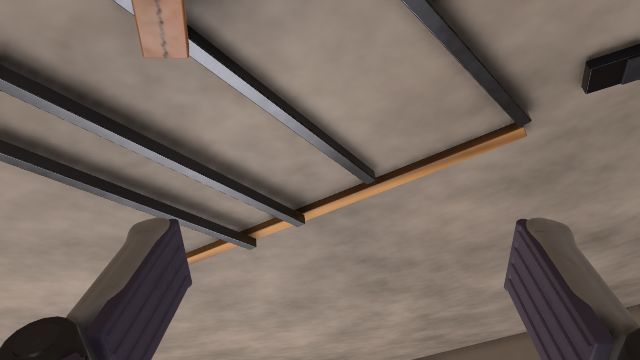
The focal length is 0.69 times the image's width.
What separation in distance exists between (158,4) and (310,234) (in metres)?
0.58

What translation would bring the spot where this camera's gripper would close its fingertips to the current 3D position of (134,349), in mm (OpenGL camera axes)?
(-51, -19, 29)

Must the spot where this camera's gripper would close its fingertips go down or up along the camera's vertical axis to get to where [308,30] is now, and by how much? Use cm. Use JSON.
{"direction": "up", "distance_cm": 17.3}

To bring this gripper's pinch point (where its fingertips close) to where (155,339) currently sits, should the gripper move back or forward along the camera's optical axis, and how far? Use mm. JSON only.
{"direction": "back", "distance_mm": 18}

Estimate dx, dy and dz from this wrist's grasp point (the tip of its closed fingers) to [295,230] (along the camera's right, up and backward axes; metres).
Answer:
(-0.054, -0.075, -0.714)

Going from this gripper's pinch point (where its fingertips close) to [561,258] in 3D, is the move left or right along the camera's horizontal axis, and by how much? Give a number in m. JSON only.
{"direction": "right", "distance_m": 0.051}

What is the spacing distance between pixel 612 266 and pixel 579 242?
320mm

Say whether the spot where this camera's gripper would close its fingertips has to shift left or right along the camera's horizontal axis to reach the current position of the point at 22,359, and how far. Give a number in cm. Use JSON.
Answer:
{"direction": "left", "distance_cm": 6.5}

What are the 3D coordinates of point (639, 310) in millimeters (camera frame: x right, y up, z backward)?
(1288, -526, -1801)

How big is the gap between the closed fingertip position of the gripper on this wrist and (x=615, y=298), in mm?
68

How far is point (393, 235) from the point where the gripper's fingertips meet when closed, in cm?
80.8

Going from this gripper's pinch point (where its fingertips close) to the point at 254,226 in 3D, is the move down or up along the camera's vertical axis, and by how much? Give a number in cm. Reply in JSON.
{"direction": "down", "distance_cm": 6.3}

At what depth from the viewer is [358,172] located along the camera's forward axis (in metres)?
0.66

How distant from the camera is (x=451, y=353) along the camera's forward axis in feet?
7.27

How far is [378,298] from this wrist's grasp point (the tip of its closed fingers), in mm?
1223

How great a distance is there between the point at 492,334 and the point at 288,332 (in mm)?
1013

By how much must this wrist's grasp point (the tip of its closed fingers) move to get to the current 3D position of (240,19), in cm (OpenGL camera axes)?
(-8.4, 17.7, -29.9)

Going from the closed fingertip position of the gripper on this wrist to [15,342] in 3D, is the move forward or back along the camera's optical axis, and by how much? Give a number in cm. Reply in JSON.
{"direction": "back", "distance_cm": 4.5}

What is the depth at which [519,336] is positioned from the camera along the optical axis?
204.7 centimetres

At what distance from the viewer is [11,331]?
3.819 feet
